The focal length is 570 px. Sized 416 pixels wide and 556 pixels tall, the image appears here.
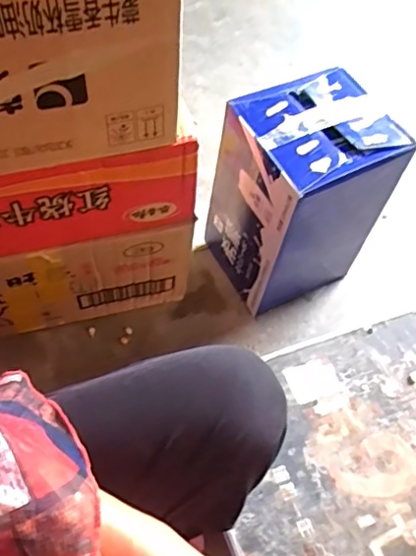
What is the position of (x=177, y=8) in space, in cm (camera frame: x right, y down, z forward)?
(-2.8, -24.1, 51.3)

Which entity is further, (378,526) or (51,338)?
(51,338)

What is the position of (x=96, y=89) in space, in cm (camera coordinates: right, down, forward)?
(-10.8, -18.2, 54.7)

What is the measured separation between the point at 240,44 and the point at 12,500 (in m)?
1.147

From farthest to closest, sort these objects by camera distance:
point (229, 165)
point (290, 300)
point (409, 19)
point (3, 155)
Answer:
point (409, 19) > point (290, 300) > point (229, 165) > point (3, 155)

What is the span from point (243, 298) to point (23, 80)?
510mm

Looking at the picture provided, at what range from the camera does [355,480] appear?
69.8cm

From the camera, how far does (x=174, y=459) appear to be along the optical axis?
0.398 m

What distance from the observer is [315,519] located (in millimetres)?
670

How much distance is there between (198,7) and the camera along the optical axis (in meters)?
1.338

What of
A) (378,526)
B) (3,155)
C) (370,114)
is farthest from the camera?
(370,114)

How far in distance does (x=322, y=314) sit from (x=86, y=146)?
499 millimetres

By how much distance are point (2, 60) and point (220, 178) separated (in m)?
0.414

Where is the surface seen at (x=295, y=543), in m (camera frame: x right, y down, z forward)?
(0.101, 0.307, 0.654)

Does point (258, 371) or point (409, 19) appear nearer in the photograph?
point (258, 371)

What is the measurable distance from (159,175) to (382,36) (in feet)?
2.744

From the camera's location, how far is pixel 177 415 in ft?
1.308

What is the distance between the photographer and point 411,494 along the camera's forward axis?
694mm

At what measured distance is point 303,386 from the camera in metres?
0.760

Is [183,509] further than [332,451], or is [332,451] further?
[332,451]

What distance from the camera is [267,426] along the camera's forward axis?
1.397ft

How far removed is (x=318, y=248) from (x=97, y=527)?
0.593m

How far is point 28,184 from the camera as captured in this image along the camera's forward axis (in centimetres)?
61.9
